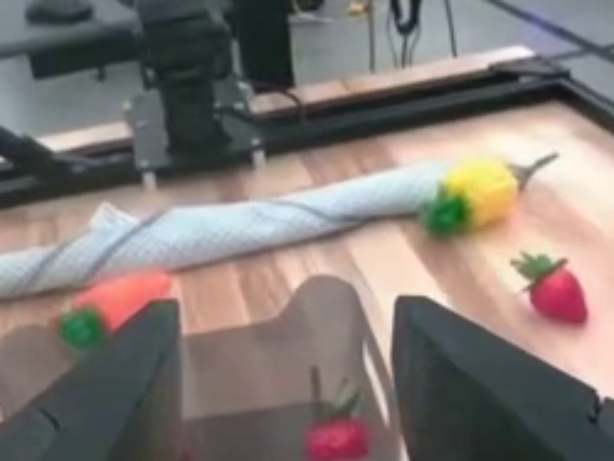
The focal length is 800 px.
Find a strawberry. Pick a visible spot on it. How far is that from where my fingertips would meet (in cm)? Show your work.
Where the fingertips would meet: at (289, 326), depth ≈ 10.9 cm
Strawberry: at (558, 299), depth ≈ 48.6 cm
Forward = object depth - fingertip depth = 48.6 - 10.9 = 37.7 cm
Right of the fingertips ≈ 20.1 cm
Down from the fingertips ≈ 4.8 cm
Total distance = sqrt(forward^2 + right^2 + down^2) = sqrt(37.7^2 + 20.1^2 + 4.8^2) = 43.0 cm
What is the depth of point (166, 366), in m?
0.086
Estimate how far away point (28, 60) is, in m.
1.127
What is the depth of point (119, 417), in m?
0.070
